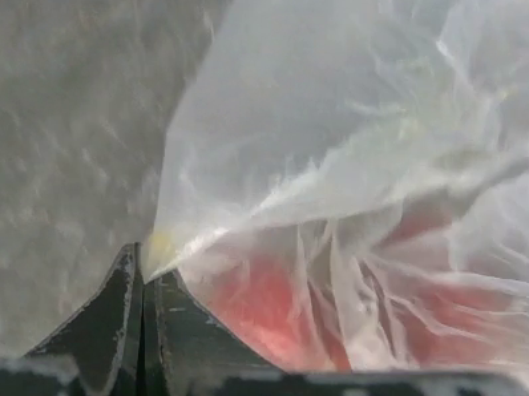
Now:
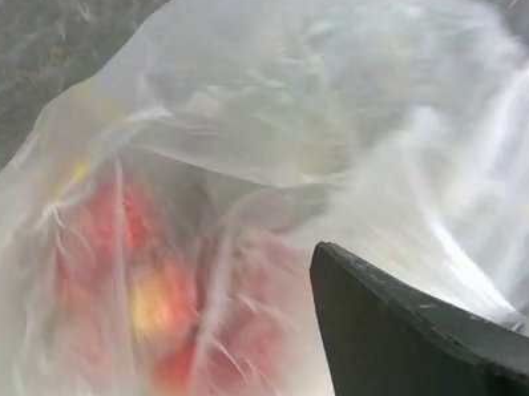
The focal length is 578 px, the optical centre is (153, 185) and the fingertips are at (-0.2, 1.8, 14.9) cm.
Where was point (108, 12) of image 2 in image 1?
out of view
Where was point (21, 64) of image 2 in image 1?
[87, 1]
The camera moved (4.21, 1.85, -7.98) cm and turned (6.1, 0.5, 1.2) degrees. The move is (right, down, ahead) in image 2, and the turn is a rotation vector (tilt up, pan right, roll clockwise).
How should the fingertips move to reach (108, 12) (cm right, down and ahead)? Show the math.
In image 1: out of view, so can't triangulate
Depth by eye ≈ 33.2 cm
Right of the camera = (x − centre x) × depth / focal length = (108 − 153) × 33.2 / 578 = -2.6 cm
Down from the camera = (y − centre y) × depth / focal length = (12 − 185) × 33.2 / 578 = -9.9 cm
Offset = (right, down, depth) − fingertips = (-2.6, -9.9, 33.2) − (-0.2, 1.8, 14.9) = (-2.4, -11.7, 18.3) cm
Is that point where the fingertips would close? no
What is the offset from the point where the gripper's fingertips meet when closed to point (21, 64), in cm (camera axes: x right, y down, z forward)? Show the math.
In image 1: (87, 1)
Lens distortion: small
With the camera's turn undone = (87, 1) rotated by (-6.1, -0.5, -1.2) degrees = (81, 68)
Disparity in x = 81 − 21 = 60 px
Pixels from centre = 81 − 153 = -72 px
Depth = (focal length × move right − pixels from centre × move ahead) / disparity = (578 × 4.21 − (-72) × (-7.98)) / 60 = (2433.38 − 574.56) / 60 = 1858.82 / 60 = 31.0 cm
Right of the camera = (x − centre x) × depth / focal length = (21 − 153) × 31.0 / 578 = -7.1 cm
Down from the camera = (y − centre y) × depth / focal length = (64 − 185) × 31.0 / 578 = -6.5 cm
Offset = (right, down, depth) − fingertips = (-7.1, -6.5, 31.0) − (-0.2, 1.8, 14.9) = (-6.9, -8.3, 16.1) cm
Is that point where the fingertips would close? no
